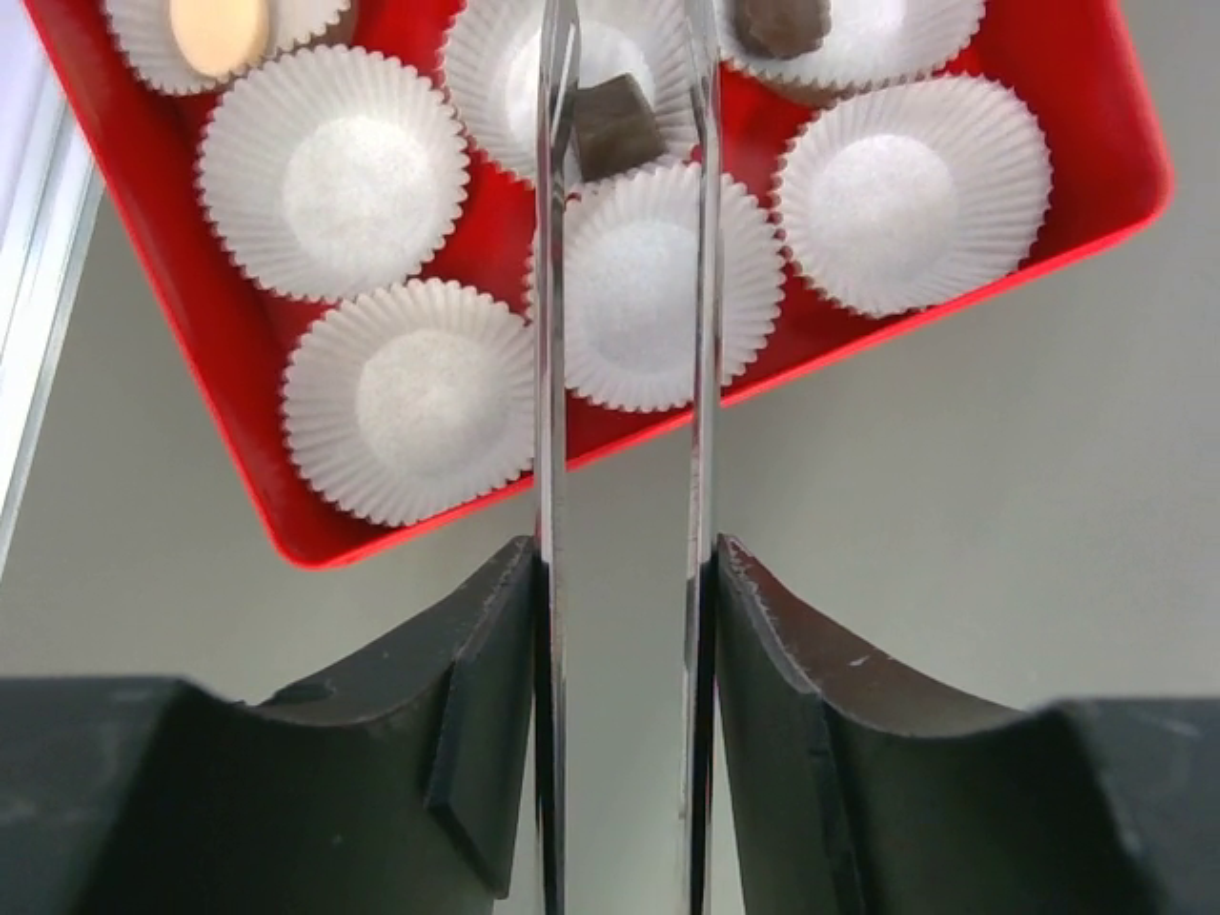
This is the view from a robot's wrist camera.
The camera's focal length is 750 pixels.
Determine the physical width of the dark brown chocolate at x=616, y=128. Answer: 2.3cm
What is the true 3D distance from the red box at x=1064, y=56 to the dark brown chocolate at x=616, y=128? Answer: 12.3cm
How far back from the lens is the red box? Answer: 19.9cm
